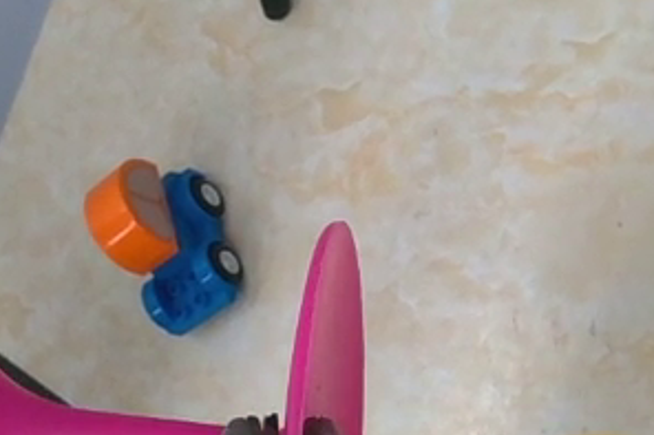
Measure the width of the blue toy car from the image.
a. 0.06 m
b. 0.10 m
b
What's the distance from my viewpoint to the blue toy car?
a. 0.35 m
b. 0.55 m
b
